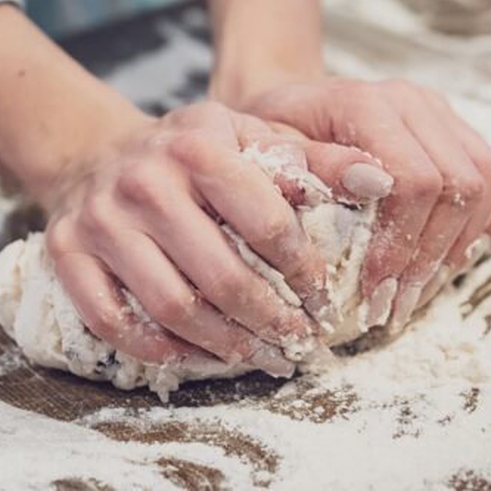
the dough at pixel (98, 360) depth = 0.862 metres
point (142, 217) depth = 0.848 metres
point (22, 357) depth = 0.897 metres
point (221, 339) depth = 0.838 metres
